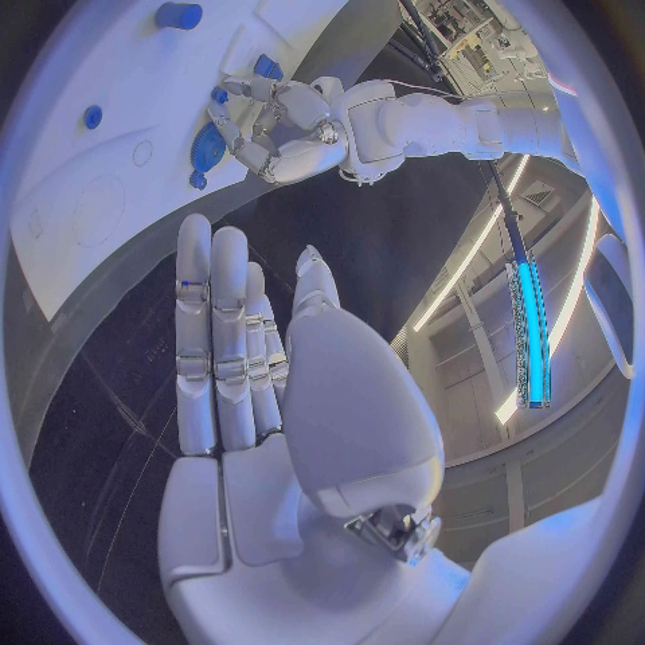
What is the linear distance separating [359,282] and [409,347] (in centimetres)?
121.9

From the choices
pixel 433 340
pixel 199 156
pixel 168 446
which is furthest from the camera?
pixel 433 340

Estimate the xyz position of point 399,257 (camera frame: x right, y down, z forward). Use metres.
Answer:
(0.500, -0.310, 1.001)

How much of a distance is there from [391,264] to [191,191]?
1.04 m

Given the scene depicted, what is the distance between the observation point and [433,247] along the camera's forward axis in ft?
3.17

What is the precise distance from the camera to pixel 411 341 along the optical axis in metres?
2.02

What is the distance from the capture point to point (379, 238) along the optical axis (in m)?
0.96

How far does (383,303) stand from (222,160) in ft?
3.58

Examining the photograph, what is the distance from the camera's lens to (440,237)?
93.5 centimetres

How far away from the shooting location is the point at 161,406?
515mm

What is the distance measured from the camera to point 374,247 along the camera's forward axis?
981 mm

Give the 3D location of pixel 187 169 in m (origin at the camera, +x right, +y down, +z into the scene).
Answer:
(-0.175, -0.165, 0.177)

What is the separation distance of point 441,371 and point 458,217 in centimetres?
200.4

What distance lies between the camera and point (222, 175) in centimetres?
26.0

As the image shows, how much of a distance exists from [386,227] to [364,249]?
0.522 feet

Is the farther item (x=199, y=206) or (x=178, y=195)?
(x=199, y=206)

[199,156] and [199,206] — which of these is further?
[199,206]

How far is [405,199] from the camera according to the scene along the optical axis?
0.85 m

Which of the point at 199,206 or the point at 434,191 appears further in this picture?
the point at 434,191

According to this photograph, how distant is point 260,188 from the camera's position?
0.46 meters

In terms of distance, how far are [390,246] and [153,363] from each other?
123.9 centimetres

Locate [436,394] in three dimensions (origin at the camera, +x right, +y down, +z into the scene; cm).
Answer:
(149.1, 72.7, 191.8)

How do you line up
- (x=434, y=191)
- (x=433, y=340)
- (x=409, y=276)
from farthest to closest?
(x=433, y=340) > (x=409, y=276) > (x=434, y=191)
